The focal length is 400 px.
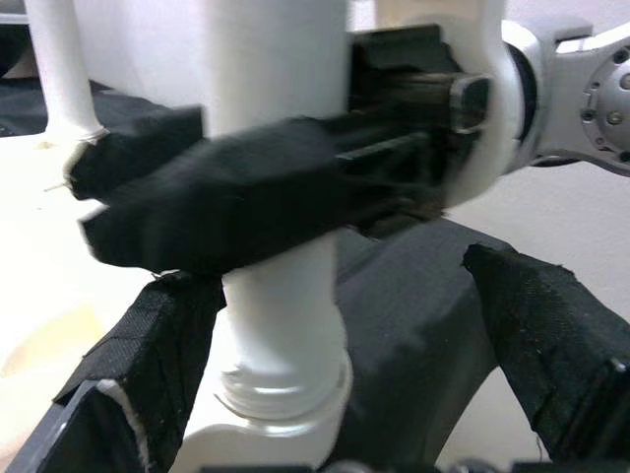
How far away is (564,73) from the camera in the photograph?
0.483 feet

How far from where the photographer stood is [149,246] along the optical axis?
0.081m

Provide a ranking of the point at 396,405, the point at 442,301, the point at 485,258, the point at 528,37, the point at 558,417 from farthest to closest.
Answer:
the point at 442,301 → the point at 396,405 → the point at 528,37 → the point at 485,258 → the point at 558,417

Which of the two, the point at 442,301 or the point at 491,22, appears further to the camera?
the point at 442,301

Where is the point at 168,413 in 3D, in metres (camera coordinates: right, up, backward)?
(-0.027, -0.032, -0.073)

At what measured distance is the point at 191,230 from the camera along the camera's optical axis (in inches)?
3.11

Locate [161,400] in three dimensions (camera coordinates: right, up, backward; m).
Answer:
(-0.027, -0.029, -0.070)

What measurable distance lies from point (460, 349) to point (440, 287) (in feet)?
0.202

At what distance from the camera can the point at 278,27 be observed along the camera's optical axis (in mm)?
82

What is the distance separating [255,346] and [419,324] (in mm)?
188

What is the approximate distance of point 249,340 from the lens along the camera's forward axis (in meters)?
0.126

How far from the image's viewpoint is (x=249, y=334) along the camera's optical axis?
0.410 ft

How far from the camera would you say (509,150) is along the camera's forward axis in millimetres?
119

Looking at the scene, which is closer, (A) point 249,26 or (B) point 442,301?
(A) point 249,26

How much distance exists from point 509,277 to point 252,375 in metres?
0.088

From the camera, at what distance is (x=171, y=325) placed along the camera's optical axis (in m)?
0.072

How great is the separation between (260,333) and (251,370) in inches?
0.68

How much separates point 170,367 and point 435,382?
22.0 centimetres

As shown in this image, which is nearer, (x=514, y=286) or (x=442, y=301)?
(x=514, y=286)

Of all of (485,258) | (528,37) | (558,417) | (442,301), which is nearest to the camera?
(558,417)

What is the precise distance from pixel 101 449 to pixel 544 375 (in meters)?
0.075

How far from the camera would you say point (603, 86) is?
14.1 cm

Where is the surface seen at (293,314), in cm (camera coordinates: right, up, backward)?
(-0.7, -2.4, -12.2)
